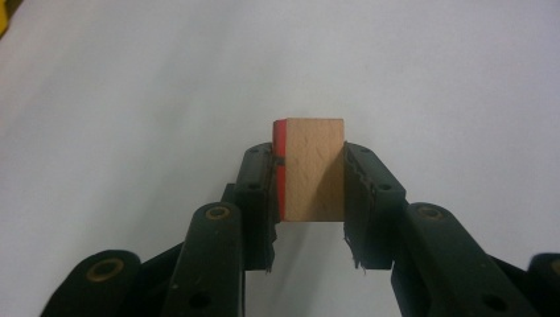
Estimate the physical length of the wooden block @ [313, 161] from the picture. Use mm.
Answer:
30 millimetres
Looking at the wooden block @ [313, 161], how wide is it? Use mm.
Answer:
17 millimetres
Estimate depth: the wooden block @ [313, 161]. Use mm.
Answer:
85 millimetres
